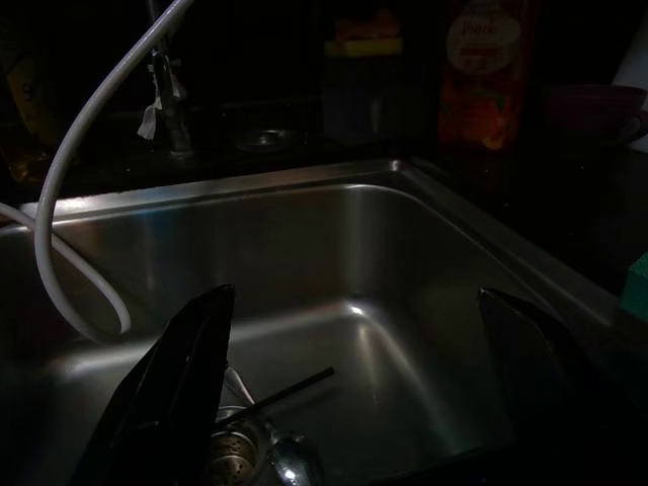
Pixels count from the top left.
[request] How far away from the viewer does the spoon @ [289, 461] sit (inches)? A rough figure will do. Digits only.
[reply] 15
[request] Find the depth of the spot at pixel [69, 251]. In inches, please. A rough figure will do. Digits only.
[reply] 16
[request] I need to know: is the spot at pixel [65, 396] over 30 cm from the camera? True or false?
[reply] true
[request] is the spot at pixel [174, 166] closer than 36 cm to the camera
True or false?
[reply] false
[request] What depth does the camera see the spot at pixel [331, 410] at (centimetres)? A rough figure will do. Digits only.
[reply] 42
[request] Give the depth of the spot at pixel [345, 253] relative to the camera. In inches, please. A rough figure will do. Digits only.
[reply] 20
